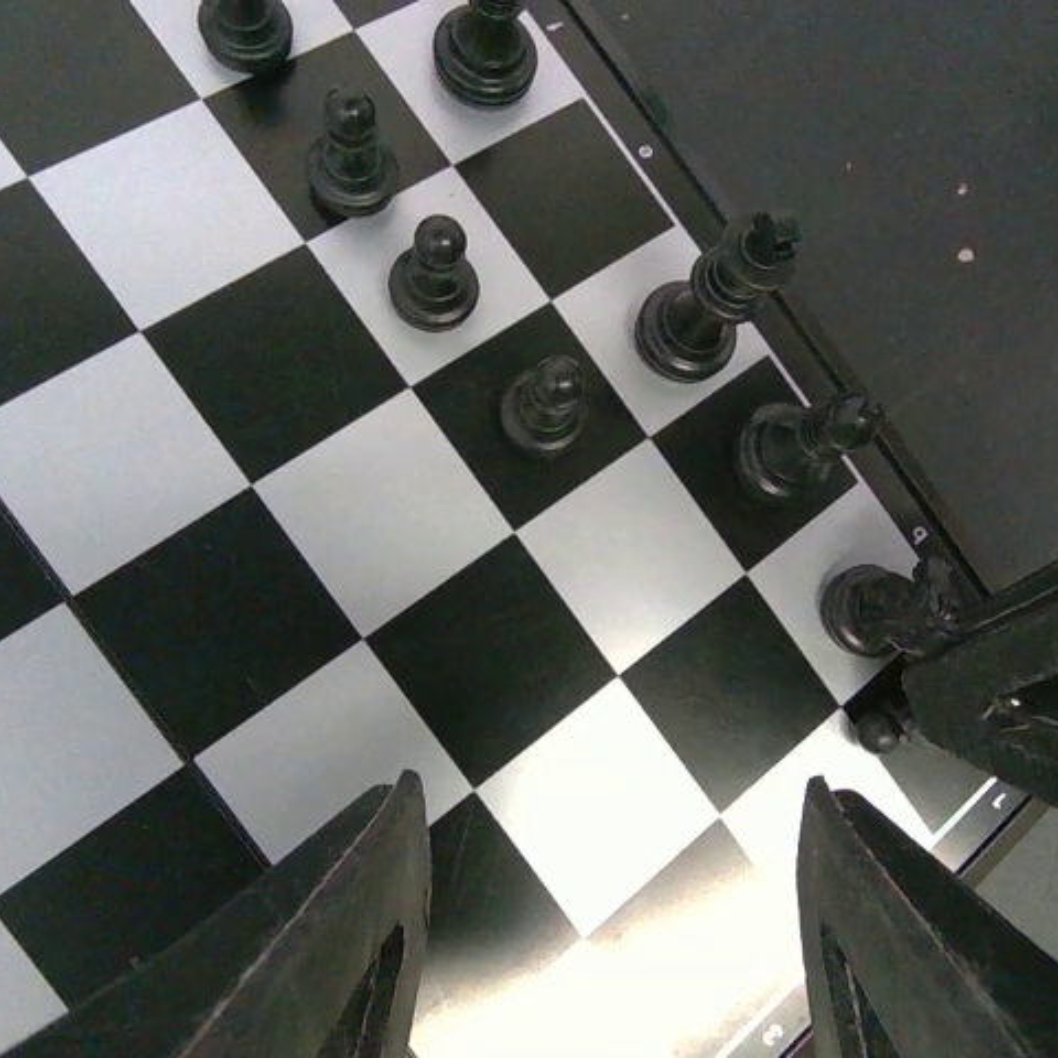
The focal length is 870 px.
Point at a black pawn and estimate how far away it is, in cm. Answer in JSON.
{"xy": [483, 49], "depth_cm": 15.5}
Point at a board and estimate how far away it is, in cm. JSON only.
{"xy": [239, 563], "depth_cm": 14.1}
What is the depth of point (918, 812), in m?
0.166
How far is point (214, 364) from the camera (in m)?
0.145
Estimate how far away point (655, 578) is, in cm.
15.9
